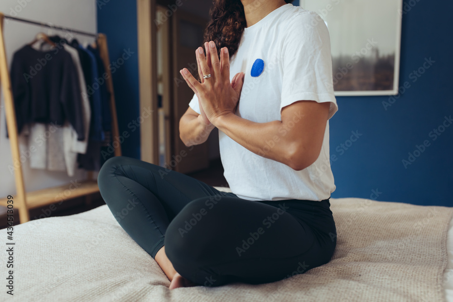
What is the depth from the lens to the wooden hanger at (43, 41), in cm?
255.9
